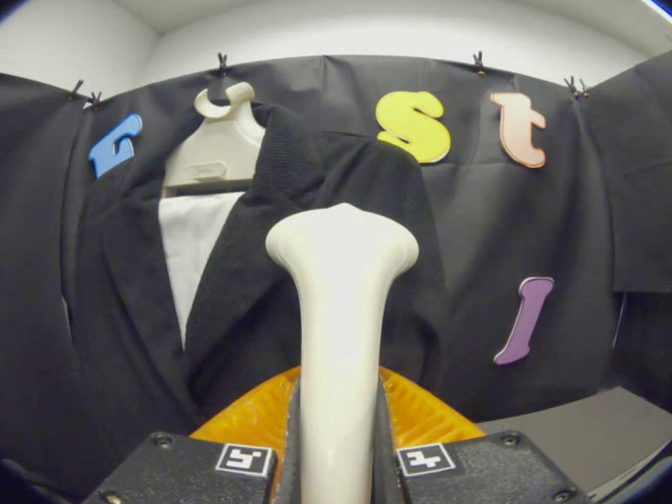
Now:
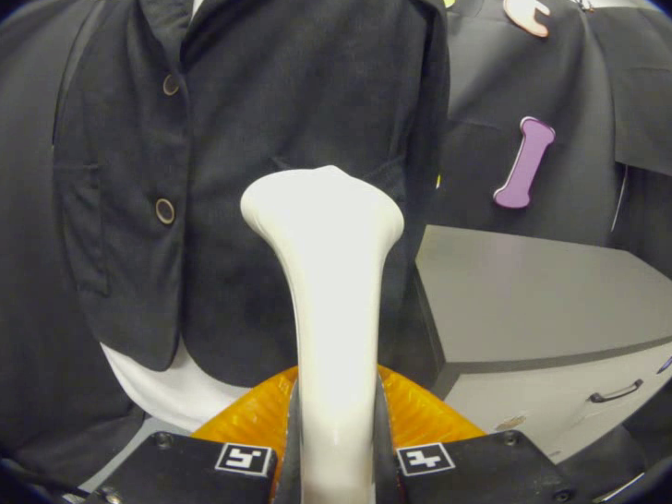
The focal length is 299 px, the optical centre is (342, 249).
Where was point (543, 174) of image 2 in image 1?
[542, 324]
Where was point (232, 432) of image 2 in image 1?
on the gripper
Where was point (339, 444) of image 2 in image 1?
moved
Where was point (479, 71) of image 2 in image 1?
[478, 242]
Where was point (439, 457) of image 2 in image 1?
on the gripper
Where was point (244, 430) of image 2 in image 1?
on the gripper
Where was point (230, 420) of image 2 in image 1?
on the gripper
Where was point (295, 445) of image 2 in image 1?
on the gripper
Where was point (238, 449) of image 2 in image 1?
on the gripper
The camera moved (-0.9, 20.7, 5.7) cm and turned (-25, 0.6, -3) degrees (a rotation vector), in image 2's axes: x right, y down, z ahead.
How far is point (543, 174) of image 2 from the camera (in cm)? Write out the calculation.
In image 1: (542, 324)
Lens distortion: too large to triangulate
Depth: about 65.8 cm
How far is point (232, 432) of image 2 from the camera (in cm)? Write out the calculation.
In image 1: it moves with the camera, so can't triangulate
Depth: about 7.6 cm
